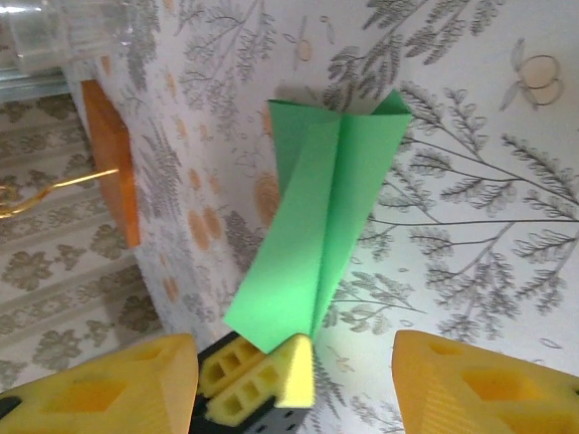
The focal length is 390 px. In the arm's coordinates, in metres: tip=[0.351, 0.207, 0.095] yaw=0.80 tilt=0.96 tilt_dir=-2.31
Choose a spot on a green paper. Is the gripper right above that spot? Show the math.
Green paper: pixel (333, 156)
Where the gripper would land: (483, 241)
Error right in the image ~ -0.056 m
Error up in the image ~ 0.020 m
Image right, in the arm's axes = (cos(yaw), sin(yaw)) = (cos(0.80), sin(0.80)) = (0.697, 0.717)
Image up, in the arm's axes = (-sin(yaw), cos(yaw)) = (-0.717, 0.697)
Move = error right * image right + error up * image up = -0.056 * (0.697, 0.717) + 0.020 * (-0.717, 0.697) = (-0.053, -0.026) m
New position = tip + move = (0.351, 0.207) + (-0.053, -0.026) = (0.298, 0.181) m
Distance to move = sqrt((-0.053)**2 + (-0.026)**2) = 0.059 m
Lined up (within 0.02 m)? 0.059 >= 0.02, so no
